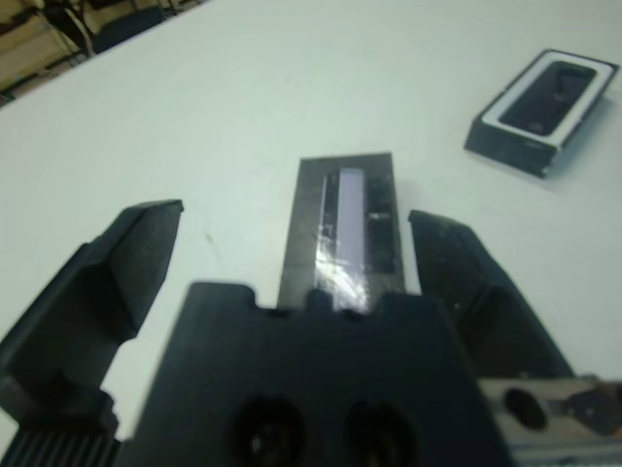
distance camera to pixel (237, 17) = 43.5 centimeters.
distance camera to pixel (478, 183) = 17.0 centimeters.
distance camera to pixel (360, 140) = 21.4 centimeters.
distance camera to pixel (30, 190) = 27.1 centimeters.
